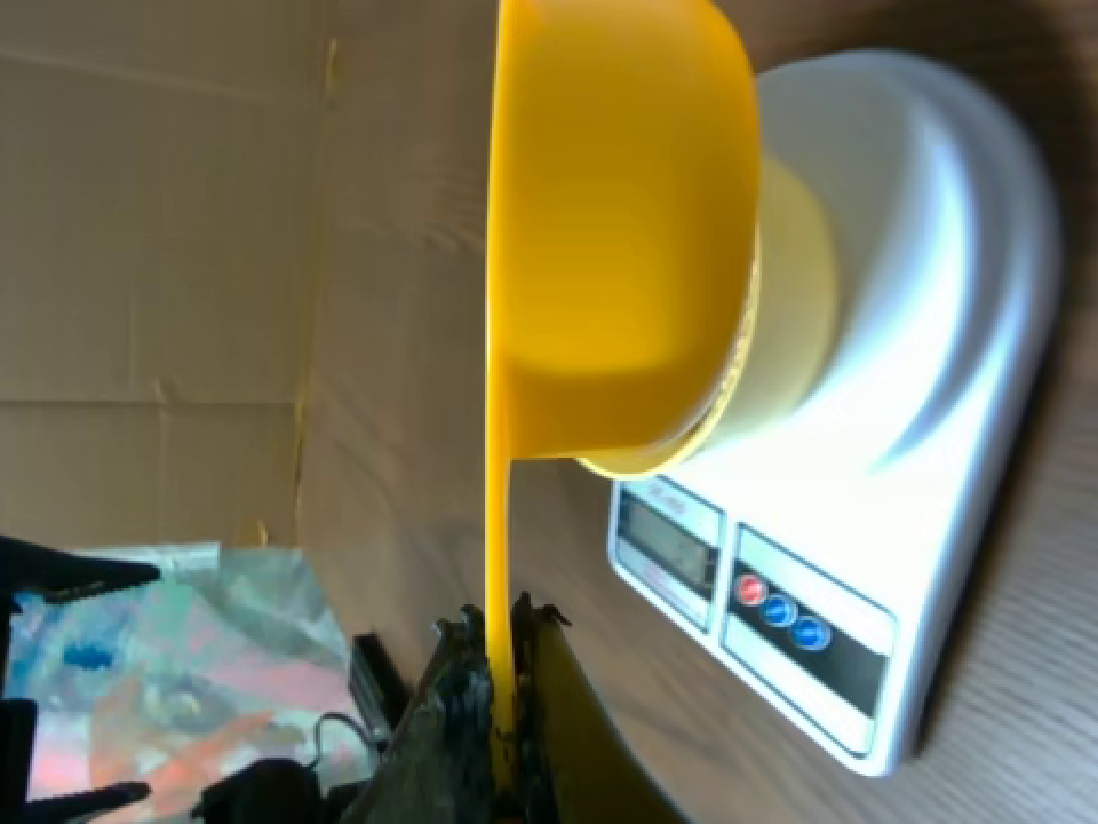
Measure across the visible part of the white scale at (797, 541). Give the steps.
True size ~ 21.4 cm
Edges: (743, 678), (944, 70)
Size in pixels = sqrt((944 - 743)**2 + (678 - 70)**2) = 640 px
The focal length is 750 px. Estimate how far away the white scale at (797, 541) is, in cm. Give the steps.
Distance = focal length * true size / size in pixels = 750 * 21.4 / 640 = 25.1 cm
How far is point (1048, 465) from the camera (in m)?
0.20
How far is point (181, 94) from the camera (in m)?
0.85
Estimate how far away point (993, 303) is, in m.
0.19
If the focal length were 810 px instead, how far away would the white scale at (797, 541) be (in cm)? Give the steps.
Distance = focal length * true size / size in pixels = 810 * 21.4 / 640 = 27.1 cm
